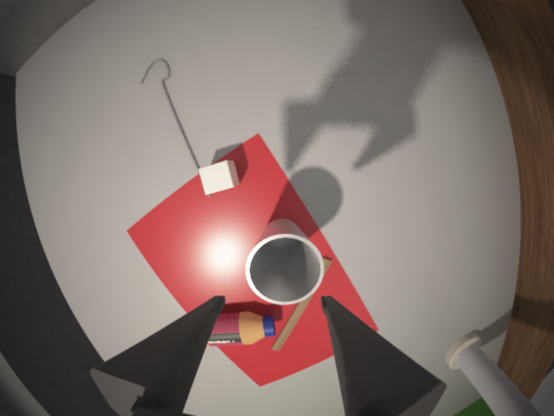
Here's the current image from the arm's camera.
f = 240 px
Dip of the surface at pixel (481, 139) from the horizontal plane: 0°
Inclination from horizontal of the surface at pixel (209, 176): 0°
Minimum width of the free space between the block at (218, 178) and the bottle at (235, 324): 162 millimetres
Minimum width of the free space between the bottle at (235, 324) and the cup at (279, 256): 79 millimetres
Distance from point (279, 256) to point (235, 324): 106 millimetres
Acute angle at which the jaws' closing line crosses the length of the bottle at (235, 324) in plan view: 7°
